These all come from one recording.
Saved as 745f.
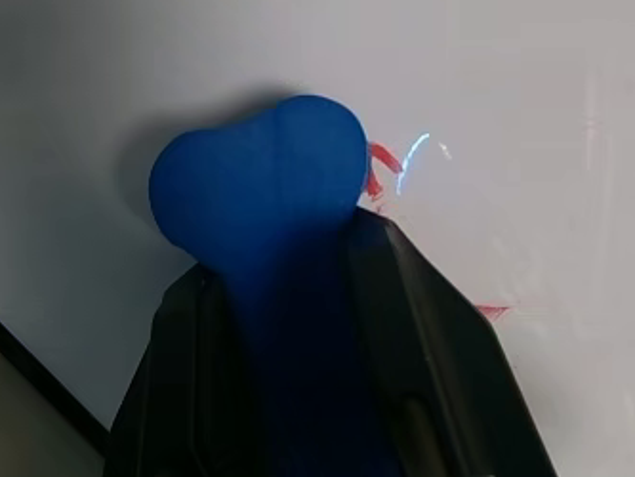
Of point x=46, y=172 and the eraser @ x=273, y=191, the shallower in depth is the eraser @ x=273, y=191.
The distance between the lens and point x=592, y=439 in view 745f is 15.8 cm.
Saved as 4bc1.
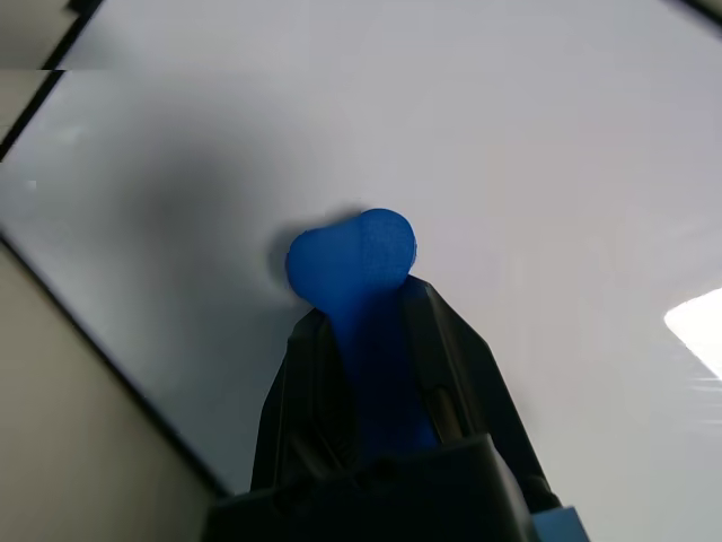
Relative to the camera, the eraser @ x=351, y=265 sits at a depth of 12.1 cm.
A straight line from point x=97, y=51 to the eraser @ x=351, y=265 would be 12.4 cm long.
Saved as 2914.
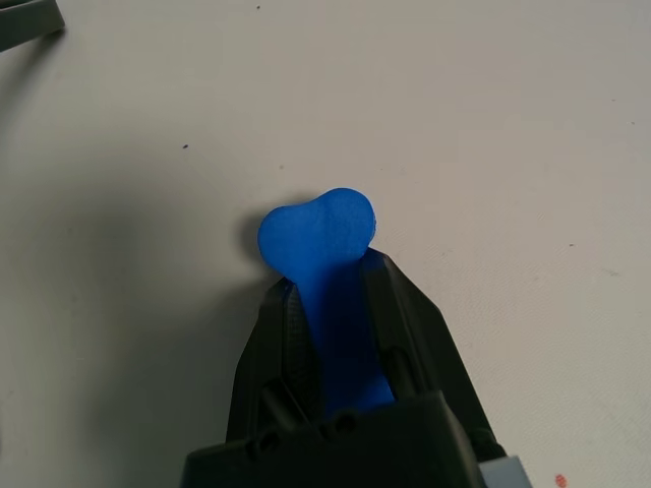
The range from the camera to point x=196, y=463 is 6.8 cm.
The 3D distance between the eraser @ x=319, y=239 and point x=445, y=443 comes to 6.9 cm.
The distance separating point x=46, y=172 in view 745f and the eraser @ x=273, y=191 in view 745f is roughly 6.2 cm.
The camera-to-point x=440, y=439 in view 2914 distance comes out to 6.0 cm.
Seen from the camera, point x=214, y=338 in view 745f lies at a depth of 10.9 cm.
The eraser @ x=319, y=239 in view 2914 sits 11.8 cm from the camera.
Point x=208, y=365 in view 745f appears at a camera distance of 10.3 cm.
